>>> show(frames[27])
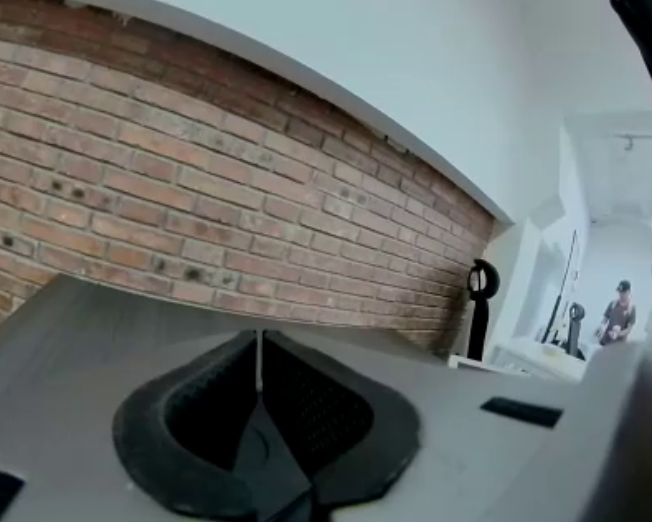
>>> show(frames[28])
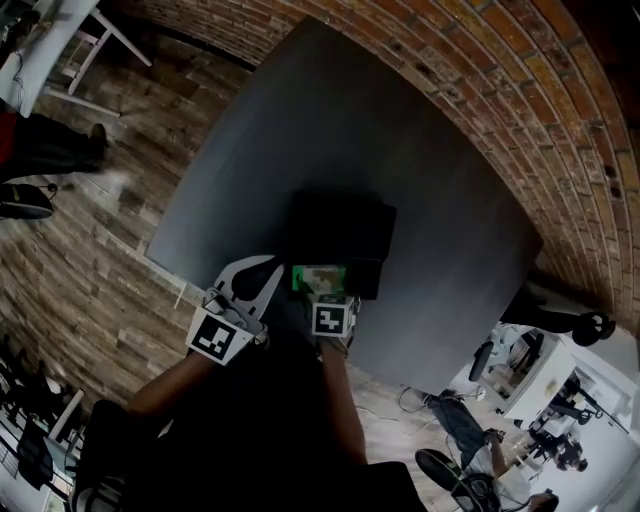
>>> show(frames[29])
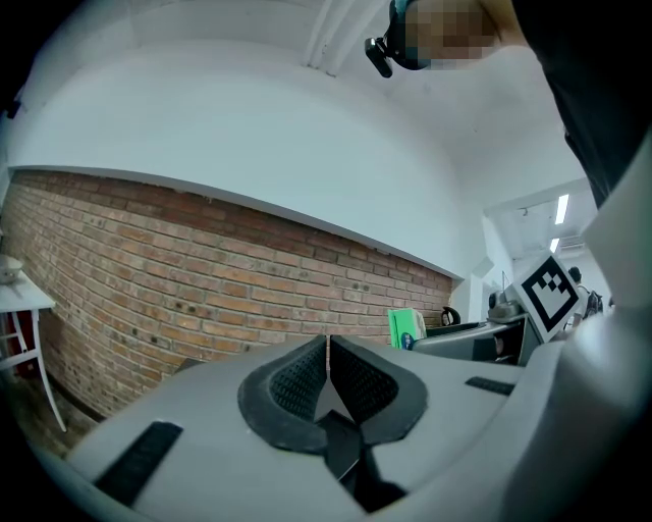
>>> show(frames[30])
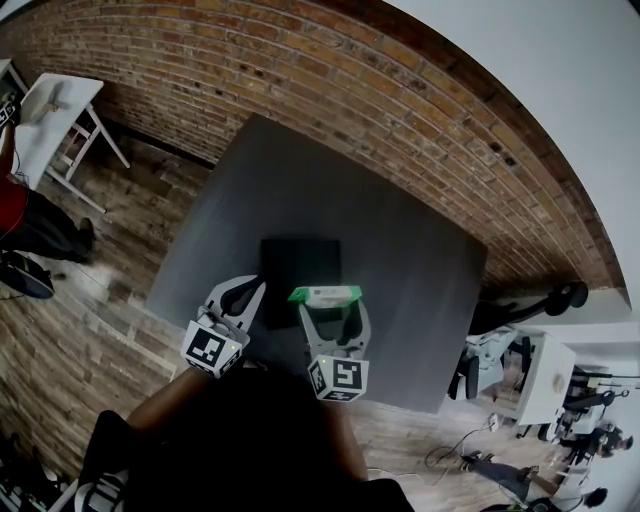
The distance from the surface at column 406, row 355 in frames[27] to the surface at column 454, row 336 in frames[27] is 81.9 cm.
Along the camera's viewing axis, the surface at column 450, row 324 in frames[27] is 140.8 cm out.
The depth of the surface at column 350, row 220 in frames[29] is 65.6 cm.
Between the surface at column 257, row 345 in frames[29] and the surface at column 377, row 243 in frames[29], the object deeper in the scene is the surface at column 377, row 243 in frames[29].
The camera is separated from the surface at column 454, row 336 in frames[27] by 149.5 cm.
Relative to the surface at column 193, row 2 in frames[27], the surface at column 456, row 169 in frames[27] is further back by 59.3 cm.
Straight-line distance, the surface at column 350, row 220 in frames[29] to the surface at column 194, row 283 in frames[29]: 69.3 cm.
